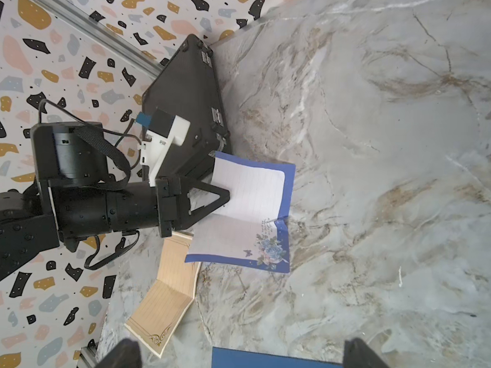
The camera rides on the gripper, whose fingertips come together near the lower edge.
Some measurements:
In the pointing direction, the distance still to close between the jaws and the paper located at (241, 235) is 255 mm.
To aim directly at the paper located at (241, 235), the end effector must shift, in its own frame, down.
